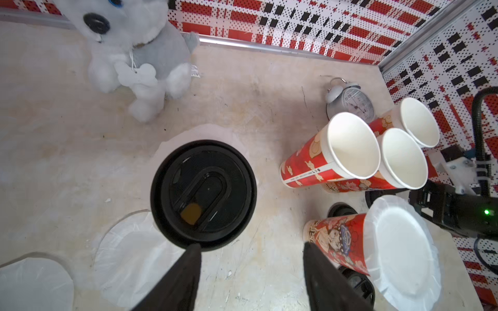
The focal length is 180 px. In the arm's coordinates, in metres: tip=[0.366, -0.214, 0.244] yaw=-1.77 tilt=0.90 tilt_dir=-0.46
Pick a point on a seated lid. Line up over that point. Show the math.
Seated lid: pixel (203, 193)
Where the gripper would land: (230, 244)
Offset right in the picture: about -0.026 m
Offset up in the picture: about 0.036 m
Picture right, in the arm's axes = (cos(yaw), sin(yaw)) = (cos(-1.77), sin(-1.77)) = (-0.198, -0.980)
Picture up, in the arm's axes = (-sin(yaw), cos(yaw)) = (0.980, -0.198)
Move = offset right * picture right + offset up * picture up = -0.026 * (-0.198, -0.980) + 0.036 * (0.980, -0.198) = (0.040, 0.018) m
Target = tip + move = (0.366, -0.214) + (0.040, 0.018) = (0.406, -0.196) m
Length of the move = sqrt(0.040^2 + 0.018^2) = 0.044 m
Lined up to begin with (within 0.02 m)? 0.044 >= 0.02, so no
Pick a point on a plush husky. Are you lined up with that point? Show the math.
Plush husky: pixel (135, 54)
Where the gripper would land: (230, 244)
Offset right in the picture: about -0.131 m
Offset up in the picture: about 0.219 m
Picture right, in the arm's axes = (cos(yaw), sin(yaw)) = (cos(-1.77), sin(-1.77)) = (-0.198, -0.980)
Picture up, in the arm's axes = (-sin(yaw), cos(yaw)) = (0.980, -0.198)
Move = offset right * picture right + offset up * picture up = -0.131 * (-0.198, -0.980) + 0.219 * (0.980, -0.198) = (0.241, 0.085) m
Target = tip + move = (0.366, -0.214) + (0.241, 0.085) = (0.607, -0.129) m
Length of the move = sqrt(0.241^2 + 0.085^2) = 0.256 m
Lined up (within 0.02 m)? 0.256 >= 0.02, so no
